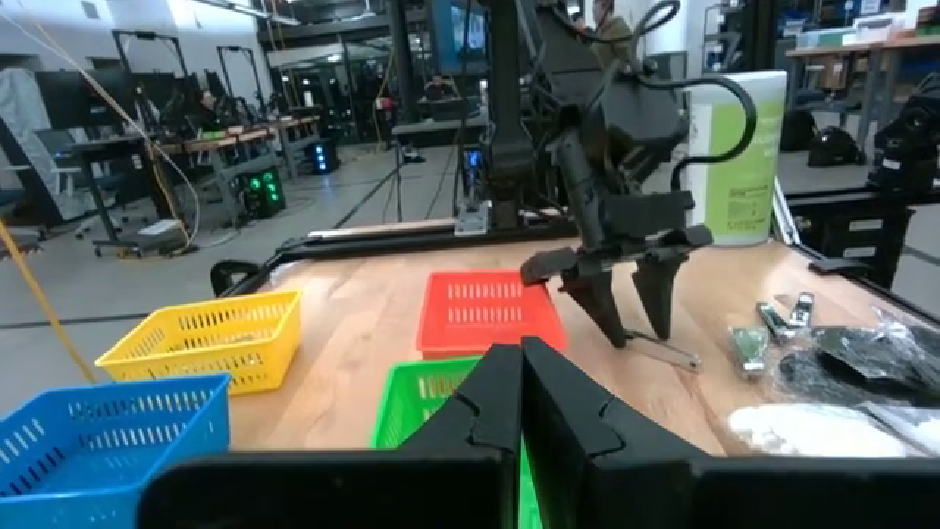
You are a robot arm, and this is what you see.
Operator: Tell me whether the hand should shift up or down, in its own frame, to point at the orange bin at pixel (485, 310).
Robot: Down.
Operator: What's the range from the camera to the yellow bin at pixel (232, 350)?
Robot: Roughly 40.1 cm.
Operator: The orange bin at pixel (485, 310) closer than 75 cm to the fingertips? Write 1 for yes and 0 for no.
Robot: 1
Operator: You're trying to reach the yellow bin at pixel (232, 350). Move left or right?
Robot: Left.
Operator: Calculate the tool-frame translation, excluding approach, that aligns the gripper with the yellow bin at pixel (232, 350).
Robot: 21.6 cm to the left; 14.6 cm down.
